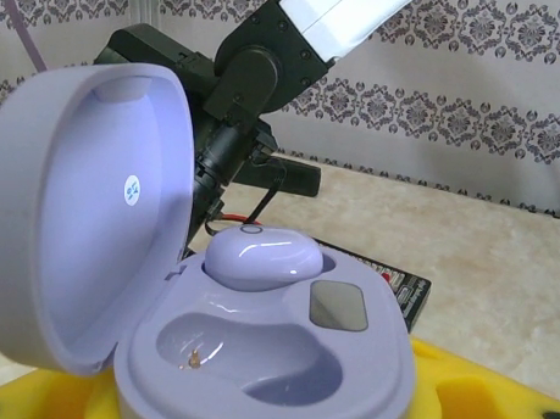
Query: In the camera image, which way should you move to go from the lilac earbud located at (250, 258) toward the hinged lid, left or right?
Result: Left.
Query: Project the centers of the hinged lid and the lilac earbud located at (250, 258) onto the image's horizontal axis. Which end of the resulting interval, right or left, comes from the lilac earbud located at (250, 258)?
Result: Right.
